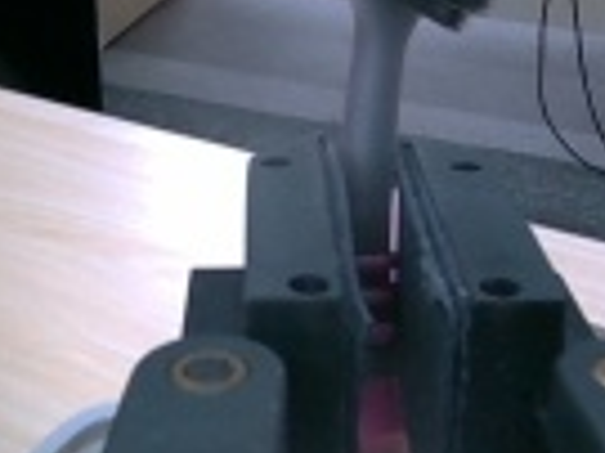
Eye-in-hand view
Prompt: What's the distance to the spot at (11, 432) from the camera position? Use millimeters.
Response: 423 mm

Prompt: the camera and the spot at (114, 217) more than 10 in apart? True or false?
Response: true

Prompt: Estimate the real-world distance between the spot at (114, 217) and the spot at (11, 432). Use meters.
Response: 0.154 m

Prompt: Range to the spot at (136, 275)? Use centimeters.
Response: 50.3 cm

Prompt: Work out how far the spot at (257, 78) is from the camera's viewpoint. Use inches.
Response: 79.1 in

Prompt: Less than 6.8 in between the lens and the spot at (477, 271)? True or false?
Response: true

